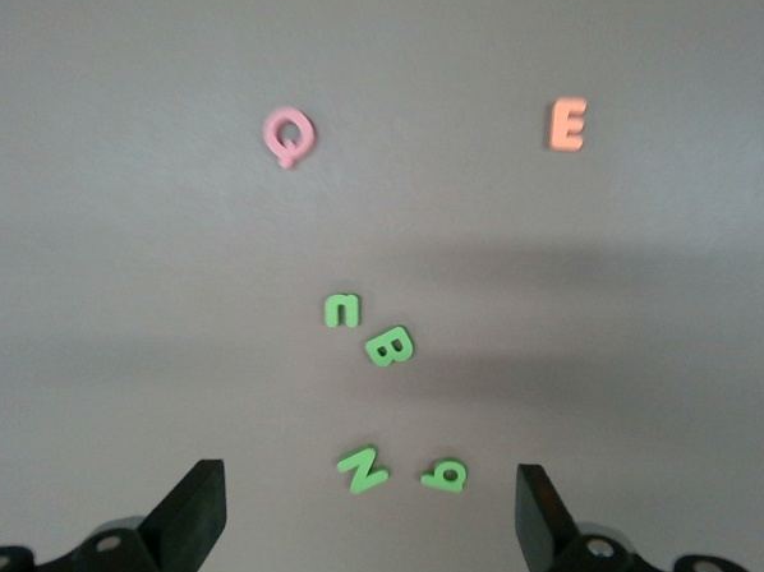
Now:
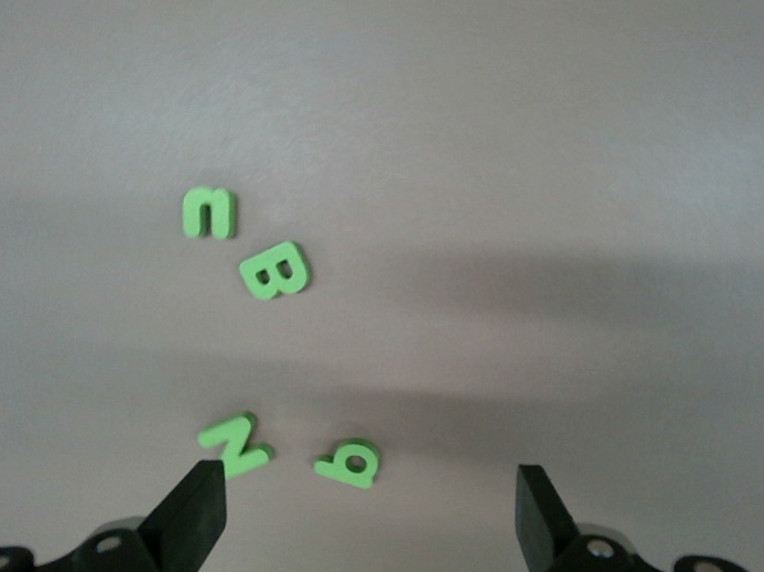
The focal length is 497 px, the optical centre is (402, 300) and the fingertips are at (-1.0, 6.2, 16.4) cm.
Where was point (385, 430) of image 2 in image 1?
[469, 449]
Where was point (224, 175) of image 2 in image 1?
[351, 283]
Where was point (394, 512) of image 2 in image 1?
[478, 509]
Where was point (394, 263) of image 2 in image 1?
[471, 333]
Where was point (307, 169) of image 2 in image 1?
[407, 274]
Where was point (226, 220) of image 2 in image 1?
[356, 315]
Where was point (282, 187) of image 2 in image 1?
[392, 288]
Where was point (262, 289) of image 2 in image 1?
[382, 359]
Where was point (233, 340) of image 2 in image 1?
[360, 395]
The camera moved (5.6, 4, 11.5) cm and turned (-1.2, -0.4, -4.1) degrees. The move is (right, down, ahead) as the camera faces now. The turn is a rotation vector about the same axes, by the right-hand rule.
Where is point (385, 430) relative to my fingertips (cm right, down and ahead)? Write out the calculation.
In image 1: (469, 449)
Lens distortion: small
Without the rotation = (469, 449) rotated by (1.2, 0.4, 4.1) degrees = (462, 442)
Disparity in x = 462 − 385 = 77 px
Pixels from centre = 462 − 402 = 60 px
Depth = (focal length × move right − pixels from centre × move ahead) / disparity = (497 × 5.6 − 60 × 11.5) / 77 = (2783.2 − 690) / 77 = 2093.2 / 77 = 27.2 cm
Right of the camera = (x − centre x) × depth / focal length = (385 − 402) × 27.2 / 497 = -0.9 cm
Down from the camera = (y − centre y) × depth / focal length = (430 − 300) × 27.2 / 497 = 7.1 cm
From the fingertips = (right, down, depth) − fingertips = (-0.9, 7.1, 27.2) − (-1.0, 6.2, 16.4) = (0.1, 0.9, 10.8) cm
Between the fingers? no
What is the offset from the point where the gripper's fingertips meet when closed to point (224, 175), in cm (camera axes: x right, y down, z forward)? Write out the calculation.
In image 1: (351, 283)
Lens distortion: small
Without the rotation = (351, 283) rotated by (1.2, 0.4, 4.1) degrees = (356, 269)
Disparity in x = 356 − 224 = 132 px
Pixels from centre = 356 − 402 = -46 px
Depth = (focal length × move right − pixels from centre × move ahead) / disparity = (497 × 5.6 − (-46) × 11.5) / 132 = (2783.2 − (-529)) / 132 = 3312.2 / 132 = 25.1 cm
Right of the camera = (x − centre x) × depth / focal length = (224 − 402) × 25.1 / 497 = -9.0 cm
Down from the camera = (y − centre y) × depth / focal length = (175 − 300) × 25.1 / 497 = -6.3 cm
From the fingertips = (right, down, depth) − fingertips = (-9.0, -6.3, 25.1) − (-1.0, 6.2, 16.4) = (-8.0, -12.5, 8.7) cm
Between the fingers? no
